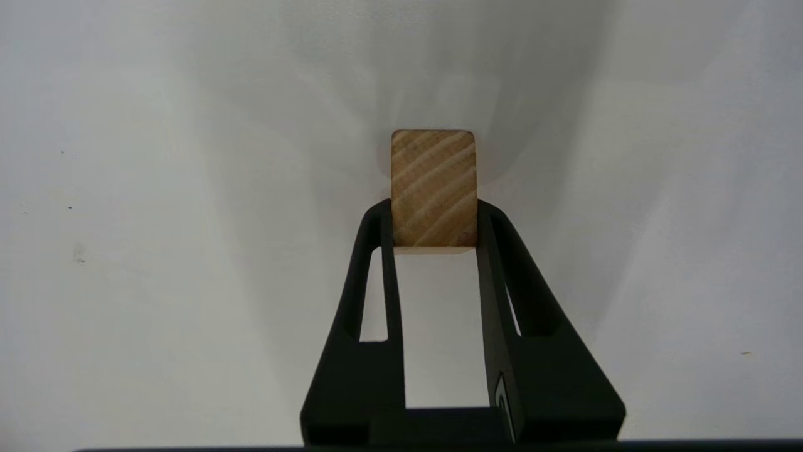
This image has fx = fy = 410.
Please work out how wide the small tan block at (433,186) is. In centimetres, please. 2.4
Tell me the distance between the camera and the small tan block at (433,186). In centimetres, please. 11.5
